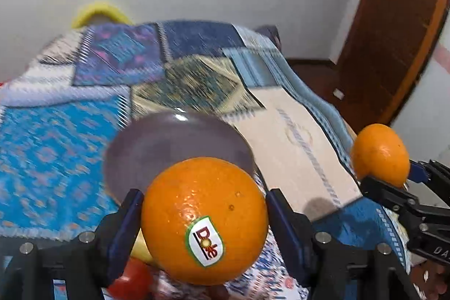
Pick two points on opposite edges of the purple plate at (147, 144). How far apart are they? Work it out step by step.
Real span ≈ 19.5 cm
Opposite edges: (103, 163), (243, 138)
Apparent span = sqrt((243 - 103)^2 + (163 - 138)^2) = 142 px
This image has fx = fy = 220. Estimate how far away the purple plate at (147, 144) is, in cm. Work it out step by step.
Depth = focal length * real span / apparent span = 220 * 19.5 / 142 = 30.2 cm
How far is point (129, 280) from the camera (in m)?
0.157
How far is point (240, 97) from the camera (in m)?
0.428
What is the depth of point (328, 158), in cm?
33.6
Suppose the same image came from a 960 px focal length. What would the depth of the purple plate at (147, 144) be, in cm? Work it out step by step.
Depth = focal length * real span / apparent span = 960 * 19.5 / 142 = 131.8 cm
